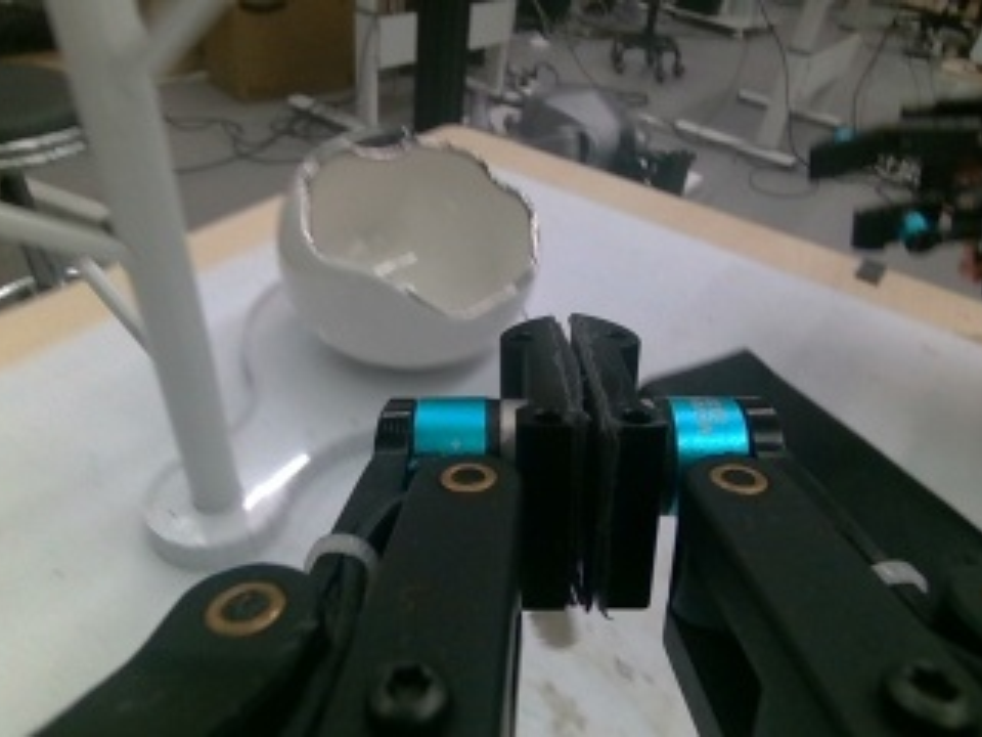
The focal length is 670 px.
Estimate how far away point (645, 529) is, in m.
0.085
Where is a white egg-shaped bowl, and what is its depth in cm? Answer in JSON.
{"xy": [409, 256], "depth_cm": 40.2}
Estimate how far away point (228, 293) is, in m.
0.421
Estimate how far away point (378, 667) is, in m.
0.049
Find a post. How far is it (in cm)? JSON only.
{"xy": [151, 262], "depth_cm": 20.6}
